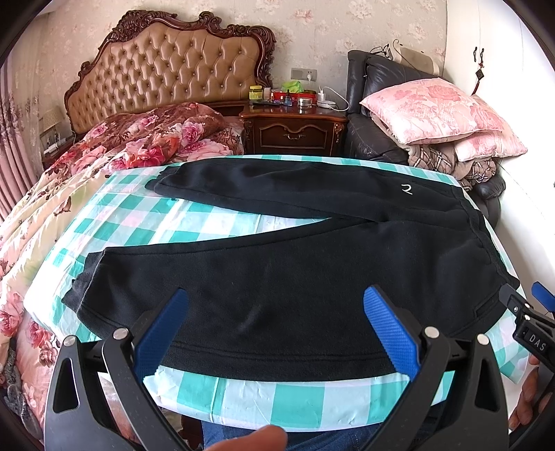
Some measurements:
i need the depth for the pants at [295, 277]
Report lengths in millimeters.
Close to 301 mm.
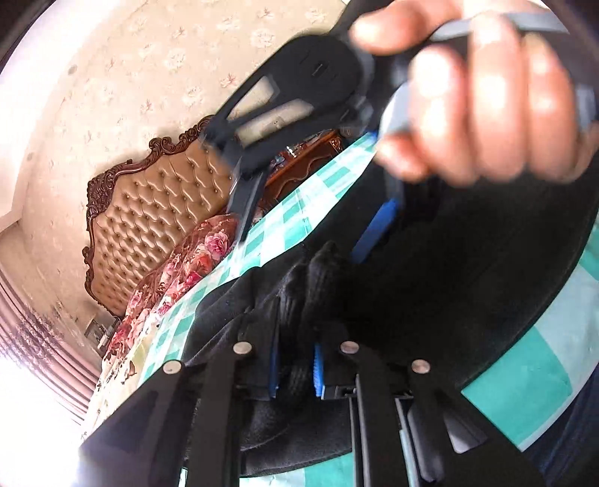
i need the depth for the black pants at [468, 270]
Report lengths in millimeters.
Close to 121 mm.
